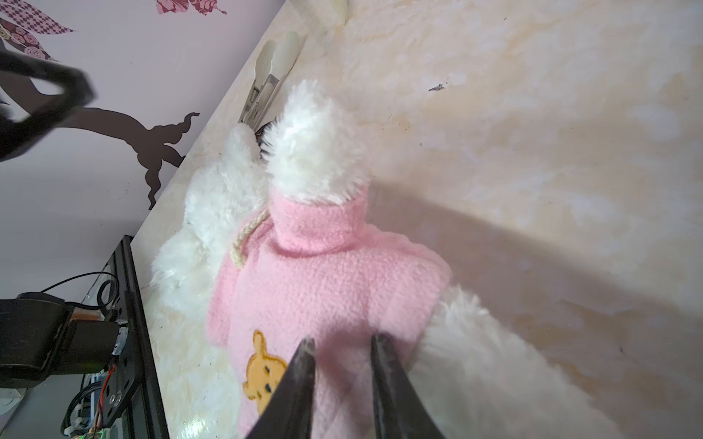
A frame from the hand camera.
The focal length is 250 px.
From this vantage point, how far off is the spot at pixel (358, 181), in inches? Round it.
4 inches
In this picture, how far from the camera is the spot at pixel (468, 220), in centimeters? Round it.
17 centimeters
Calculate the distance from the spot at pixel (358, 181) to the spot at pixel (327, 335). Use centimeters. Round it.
6 centimeters
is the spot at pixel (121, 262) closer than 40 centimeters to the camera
No
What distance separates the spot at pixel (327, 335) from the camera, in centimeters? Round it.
10 centimeters
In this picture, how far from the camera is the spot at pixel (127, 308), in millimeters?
398 millimeters
